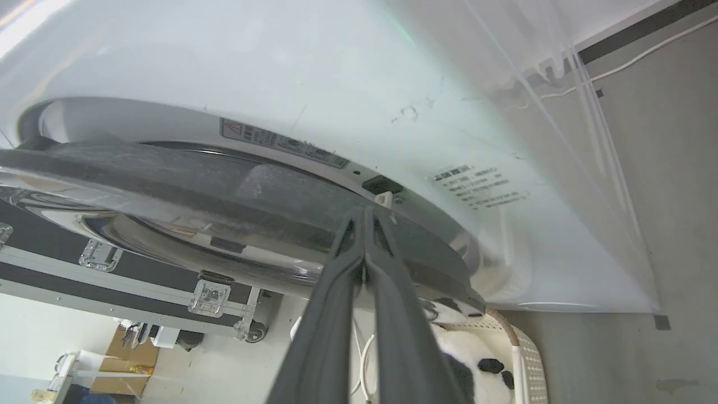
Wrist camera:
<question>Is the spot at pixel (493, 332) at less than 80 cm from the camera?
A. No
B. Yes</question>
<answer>B</answer>
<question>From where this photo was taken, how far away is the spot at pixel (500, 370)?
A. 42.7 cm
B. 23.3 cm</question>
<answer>A</answer>
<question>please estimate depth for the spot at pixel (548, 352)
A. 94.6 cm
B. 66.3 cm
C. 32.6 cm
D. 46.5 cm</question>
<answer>D</answer>
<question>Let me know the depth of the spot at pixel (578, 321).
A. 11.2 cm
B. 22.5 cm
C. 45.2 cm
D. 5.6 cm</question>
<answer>C</answer>
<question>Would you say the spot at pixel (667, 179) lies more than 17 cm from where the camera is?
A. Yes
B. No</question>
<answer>A</answer>
